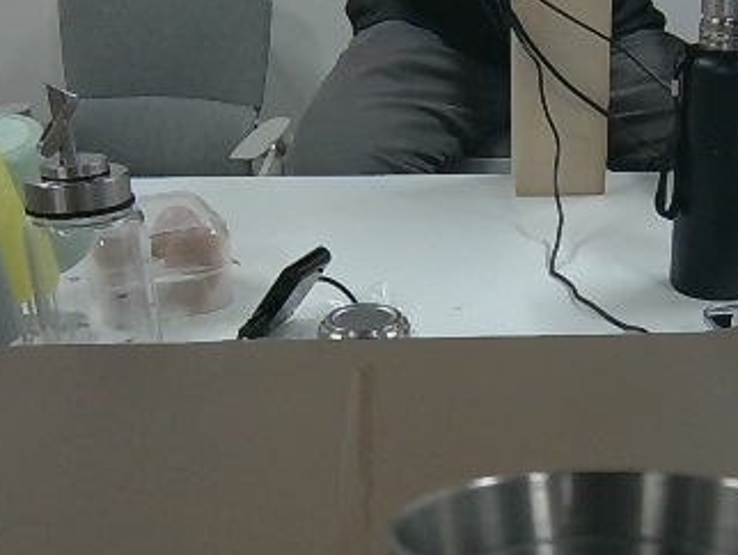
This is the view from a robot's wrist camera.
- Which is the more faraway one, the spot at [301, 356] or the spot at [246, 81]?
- the spot at [246, 81]
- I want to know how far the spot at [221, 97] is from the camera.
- around 2.14 meters
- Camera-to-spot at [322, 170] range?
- around 1.24 meters
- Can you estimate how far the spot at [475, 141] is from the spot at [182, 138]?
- around 0.92 meters
